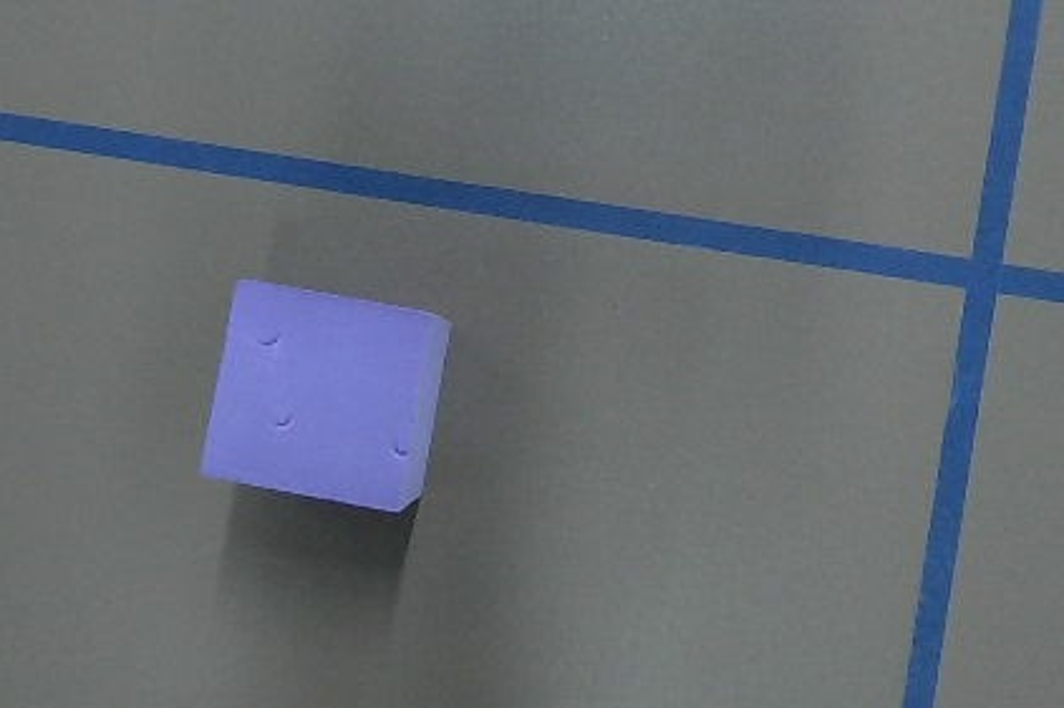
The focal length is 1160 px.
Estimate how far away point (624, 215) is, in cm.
40.2
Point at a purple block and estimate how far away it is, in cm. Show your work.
Location: (326, 379)
Edges: (308, 496), (345, 297)
Span in the image = sqrt((345 - 308)^2 + (496 - 297)^2) = 202 px
Real span ≈ 6.0 cm
Depth = focal length * real span / span in the image = 1160 * 6.0 / 202 = 34.5 cm
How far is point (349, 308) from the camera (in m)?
0.347
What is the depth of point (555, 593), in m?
0.397
